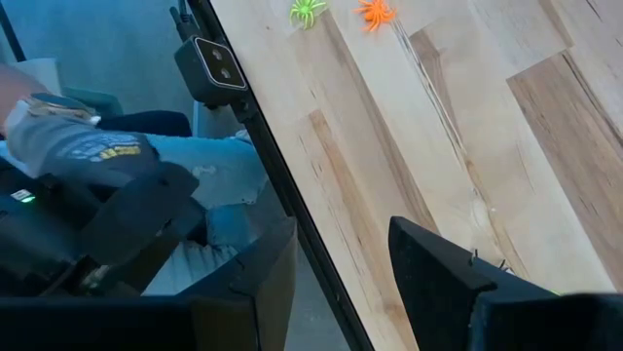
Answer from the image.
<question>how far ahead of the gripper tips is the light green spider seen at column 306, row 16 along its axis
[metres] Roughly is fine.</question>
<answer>Roughly 0.20 m.</answer>
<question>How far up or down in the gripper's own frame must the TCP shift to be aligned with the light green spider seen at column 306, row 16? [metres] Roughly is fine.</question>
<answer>Up 0.09 m.</answer>
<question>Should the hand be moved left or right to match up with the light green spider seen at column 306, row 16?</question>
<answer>Left.</answer>
